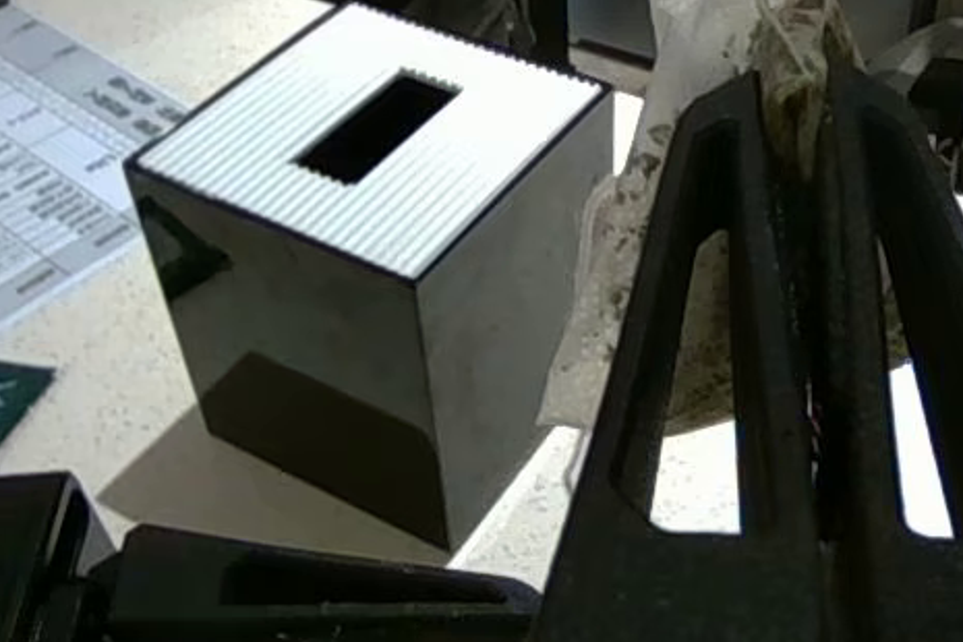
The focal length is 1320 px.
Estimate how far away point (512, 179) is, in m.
0.481
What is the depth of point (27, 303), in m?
0.646
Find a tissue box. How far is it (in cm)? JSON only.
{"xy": [361, 195], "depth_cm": 47.4}
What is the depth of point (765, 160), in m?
0.128
